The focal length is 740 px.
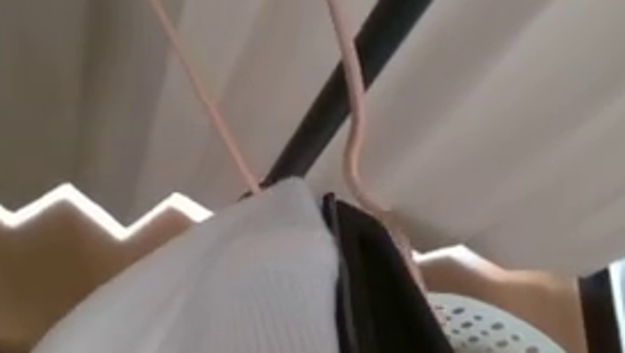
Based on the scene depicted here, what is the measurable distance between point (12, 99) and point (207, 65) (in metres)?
0.28

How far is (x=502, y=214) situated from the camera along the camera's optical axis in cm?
136.6

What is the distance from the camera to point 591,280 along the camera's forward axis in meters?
1.61

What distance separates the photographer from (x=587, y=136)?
1.13m

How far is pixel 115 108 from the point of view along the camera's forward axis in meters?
1.07

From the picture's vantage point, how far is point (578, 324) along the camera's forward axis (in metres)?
1.59

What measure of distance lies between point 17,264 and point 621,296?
3.854 ft

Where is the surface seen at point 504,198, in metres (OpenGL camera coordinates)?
(0.330, -0.042, -1.309)

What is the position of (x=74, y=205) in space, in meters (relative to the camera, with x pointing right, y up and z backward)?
(-0.429, -0.053, -1.326)

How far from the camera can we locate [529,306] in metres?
1.57

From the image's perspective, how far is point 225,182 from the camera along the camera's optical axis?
1.28 metres

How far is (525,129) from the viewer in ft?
3.66

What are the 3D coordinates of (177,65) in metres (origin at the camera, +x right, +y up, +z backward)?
(-0.172, 0.139, -0.965)

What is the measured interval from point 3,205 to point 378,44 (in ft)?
3.58

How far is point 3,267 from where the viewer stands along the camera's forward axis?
122.8cm

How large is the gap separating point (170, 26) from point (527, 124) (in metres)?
0.53
